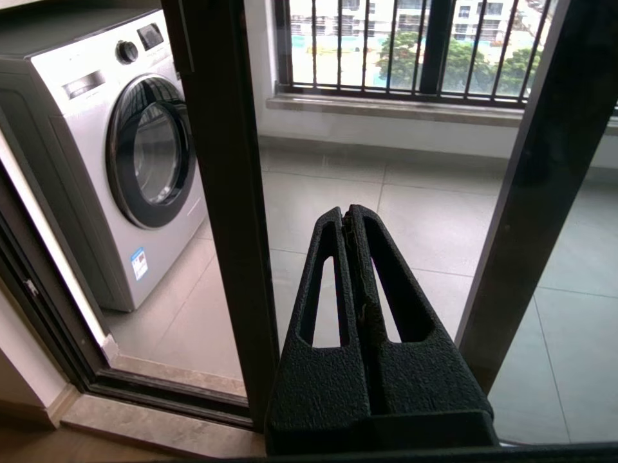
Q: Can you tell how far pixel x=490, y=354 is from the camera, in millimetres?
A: 709 mm
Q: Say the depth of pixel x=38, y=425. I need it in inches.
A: 43 in
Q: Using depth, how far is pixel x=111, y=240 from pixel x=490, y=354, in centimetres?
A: 101 cm
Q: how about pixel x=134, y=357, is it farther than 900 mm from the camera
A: yes
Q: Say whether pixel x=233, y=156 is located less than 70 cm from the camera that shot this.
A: yes
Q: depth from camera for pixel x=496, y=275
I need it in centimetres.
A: 61 cm
